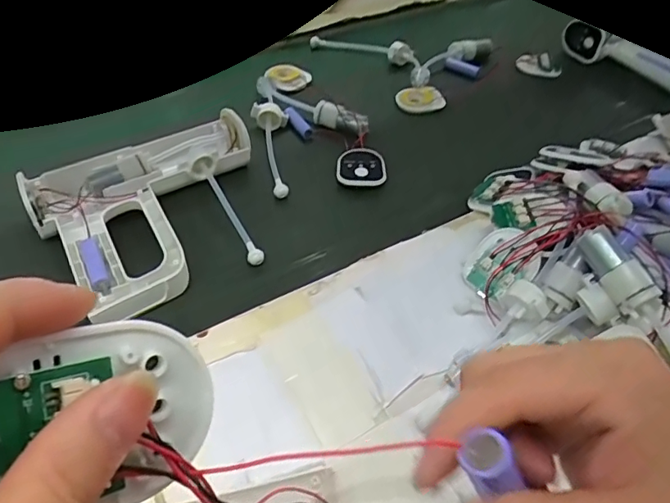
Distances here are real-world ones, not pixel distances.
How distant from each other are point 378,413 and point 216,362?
0.385 feet

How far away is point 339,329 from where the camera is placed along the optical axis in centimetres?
40.2

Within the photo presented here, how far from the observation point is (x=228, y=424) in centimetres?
35.4

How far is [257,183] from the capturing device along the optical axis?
551 millimetres

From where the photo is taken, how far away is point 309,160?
0.572 m

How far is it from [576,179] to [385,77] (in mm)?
367

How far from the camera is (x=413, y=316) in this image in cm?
41.3

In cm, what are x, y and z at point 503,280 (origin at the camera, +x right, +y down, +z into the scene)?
(13.1, 2.3, 41.9)

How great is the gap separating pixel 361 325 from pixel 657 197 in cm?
25.3

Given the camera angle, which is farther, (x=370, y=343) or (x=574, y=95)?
(x=574, y=95)

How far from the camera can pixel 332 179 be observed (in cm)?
55.1

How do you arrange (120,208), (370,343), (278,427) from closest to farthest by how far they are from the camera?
(278,427)
(370,343)
(120,208)

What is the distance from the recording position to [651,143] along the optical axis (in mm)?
598

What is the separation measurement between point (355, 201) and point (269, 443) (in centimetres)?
26.4

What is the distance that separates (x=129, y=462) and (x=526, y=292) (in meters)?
0.315

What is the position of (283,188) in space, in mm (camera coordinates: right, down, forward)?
(-51, -62, 534)

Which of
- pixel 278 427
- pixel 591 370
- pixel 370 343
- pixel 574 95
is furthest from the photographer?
pixel 574 95

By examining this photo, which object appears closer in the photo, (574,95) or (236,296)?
(236,296)

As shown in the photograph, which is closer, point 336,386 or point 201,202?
point 336,386

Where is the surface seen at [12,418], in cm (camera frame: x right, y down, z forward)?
(-7.3, 3.8, 12.3)

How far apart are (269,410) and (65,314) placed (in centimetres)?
25.3

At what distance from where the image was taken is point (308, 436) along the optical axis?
0.354 m

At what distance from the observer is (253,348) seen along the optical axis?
388 mm
